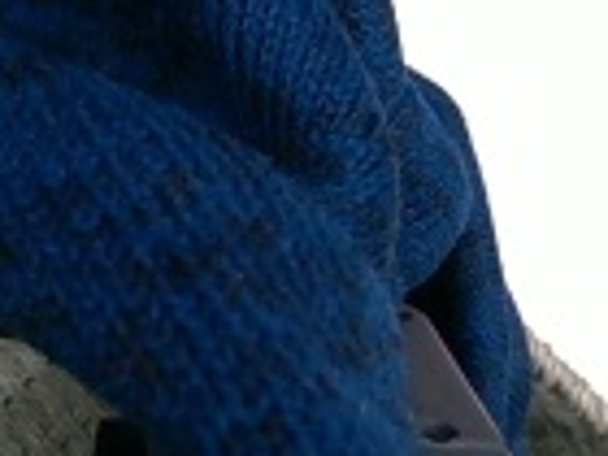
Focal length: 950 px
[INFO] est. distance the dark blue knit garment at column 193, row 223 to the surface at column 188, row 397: 1.4 centimetres
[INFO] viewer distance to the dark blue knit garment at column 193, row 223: 7.7 centimetres
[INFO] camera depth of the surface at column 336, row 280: 8.1 centimetres
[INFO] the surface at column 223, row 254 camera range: 7.7 centimetres
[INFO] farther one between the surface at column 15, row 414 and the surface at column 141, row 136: The surface at column 15, row 414
